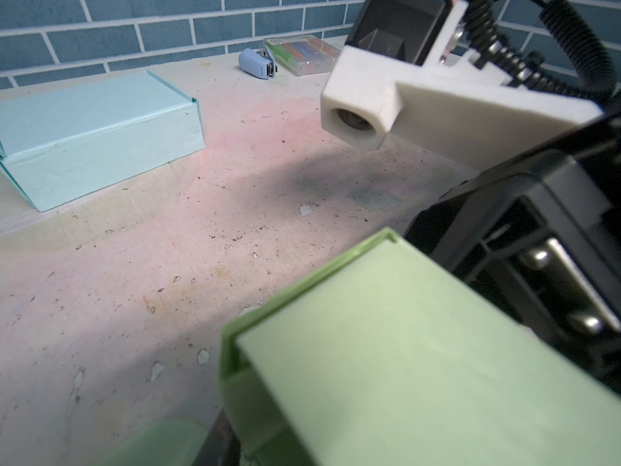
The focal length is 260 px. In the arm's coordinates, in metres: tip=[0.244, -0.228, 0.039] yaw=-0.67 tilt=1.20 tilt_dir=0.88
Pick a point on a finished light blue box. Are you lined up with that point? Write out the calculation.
Finished light blue box: at (95, 133)
Where the gripper would land if lowered straight down: (269, 429)
Error right in the image: about -0.137 m
Error up in the image: about 0.178 m
Image right, in the arm's axes = (cos(yaw), sin(yaw)) = (cos(-0.67), sin(-0.67)) = (0.784, -0.621)
Image up, in the arm's axes = (-sin(yaw), cos(yaw)) = (0.621, 0.784)
Move = error right * image right + error up * image up = -0.137 * (0.784, -0.621) + 0.178 * (0.621, 0.784) = (0.003, 0.225) m
Target = tip + move = (0.244, -0.228) + (0.003, 0.225) = (0.247, -0.003) m
Length of the move = sqrt(0.003^2 + 0.225^2) = 0.225 m
Lined up (within 0.02 m)? 0.225 >= 0.02, so no
